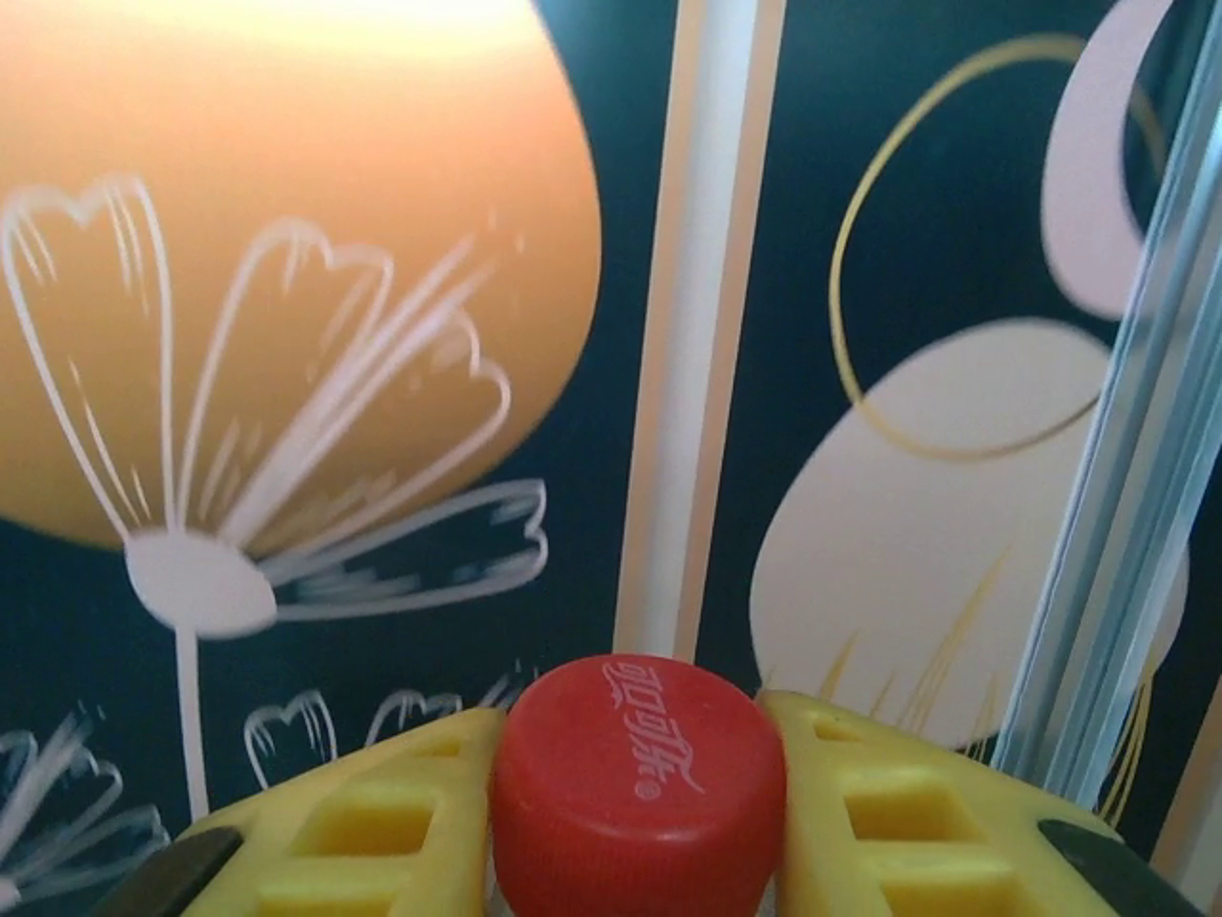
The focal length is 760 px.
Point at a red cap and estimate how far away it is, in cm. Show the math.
Location: (638, 778)
Opposite edges: (493, 786), (785, 786)
Apparent size = 785 − 493 = 292 px
Physical size ≈ 2.8 cm
Distance = focal length × physical size / apparent size = 760 × 2.8 / 292 = 7.3 cm
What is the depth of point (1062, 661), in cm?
42.6
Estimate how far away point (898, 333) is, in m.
0.34
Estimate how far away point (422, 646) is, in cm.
32.4
